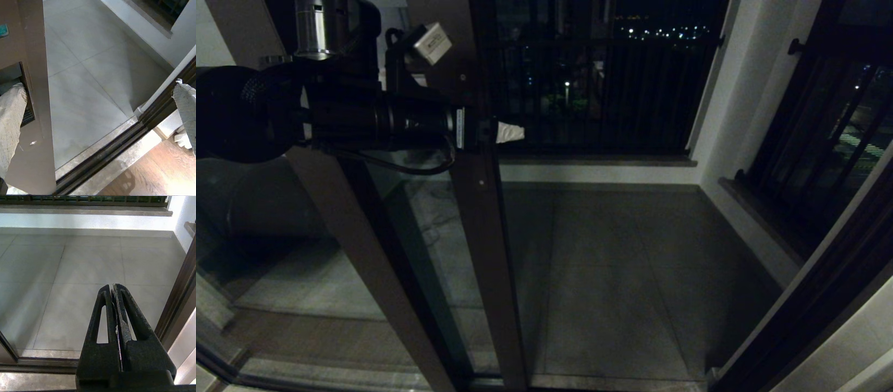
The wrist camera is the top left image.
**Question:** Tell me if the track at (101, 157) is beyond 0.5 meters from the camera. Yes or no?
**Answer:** yes

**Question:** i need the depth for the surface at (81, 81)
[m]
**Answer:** 1.38 meters

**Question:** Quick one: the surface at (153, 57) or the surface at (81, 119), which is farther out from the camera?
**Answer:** the surface at (153, 57)

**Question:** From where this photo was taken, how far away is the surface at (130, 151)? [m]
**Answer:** 1.17 meters

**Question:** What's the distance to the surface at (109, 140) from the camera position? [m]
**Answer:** 1.19 meters

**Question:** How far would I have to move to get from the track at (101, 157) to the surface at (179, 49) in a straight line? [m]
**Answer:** 0.99 meters

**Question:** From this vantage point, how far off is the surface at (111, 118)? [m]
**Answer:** 1.29 meters

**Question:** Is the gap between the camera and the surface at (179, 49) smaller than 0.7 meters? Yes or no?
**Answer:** no

